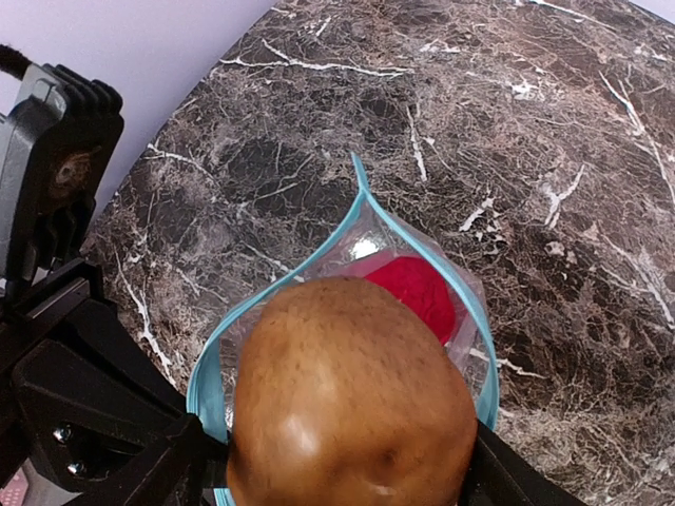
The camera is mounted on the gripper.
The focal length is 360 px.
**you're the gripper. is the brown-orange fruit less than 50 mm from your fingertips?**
yep

